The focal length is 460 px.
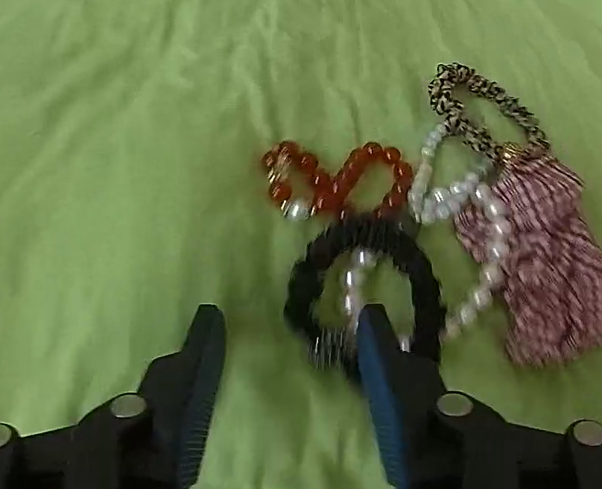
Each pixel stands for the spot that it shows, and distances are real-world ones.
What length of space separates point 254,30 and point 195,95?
1.72 inches

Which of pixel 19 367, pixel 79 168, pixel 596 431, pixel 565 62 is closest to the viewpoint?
pixel 596 431

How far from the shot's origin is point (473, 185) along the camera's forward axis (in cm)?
16.9

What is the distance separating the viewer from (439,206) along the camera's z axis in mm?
172

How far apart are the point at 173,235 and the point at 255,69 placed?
76mm

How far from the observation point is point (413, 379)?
91 millimetres

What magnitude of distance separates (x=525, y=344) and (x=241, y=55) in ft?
0.514

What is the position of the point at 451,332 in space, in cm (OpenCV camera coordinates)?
(5.4, 3.3, 15.8)

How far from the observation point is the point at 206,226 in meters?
0.143

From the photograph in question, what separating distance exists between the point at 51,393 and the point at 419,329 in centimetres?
11.8

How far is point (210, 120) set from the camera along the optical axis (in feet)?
0.515

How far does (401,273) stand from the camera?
0.161m

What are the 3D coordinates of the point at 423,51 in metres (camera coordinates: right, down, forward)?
(0.061, -0.094, 0.205)

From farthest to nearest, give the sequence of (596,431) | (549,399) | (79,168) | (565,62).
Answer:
(565,62) > (549,399) > (79,168) > (596,431)

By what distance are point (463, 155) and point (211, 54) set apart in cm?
11.4

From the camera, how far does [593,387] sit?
16.5 cm

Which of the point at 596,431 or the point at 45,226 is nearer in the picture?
the point at 596,431

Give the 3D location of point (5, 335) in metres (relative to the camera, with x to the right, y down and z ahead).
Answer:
(-0.088, 0.030, 0.115)

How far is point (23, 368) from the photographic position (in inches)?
4.49

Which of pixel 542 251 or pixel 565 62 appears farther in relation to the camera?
pixel 565 62

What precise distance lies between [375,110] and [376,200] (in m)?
0.042

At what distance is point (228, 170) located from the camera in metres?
0.152

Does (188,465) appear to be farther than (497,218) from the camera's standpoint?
No
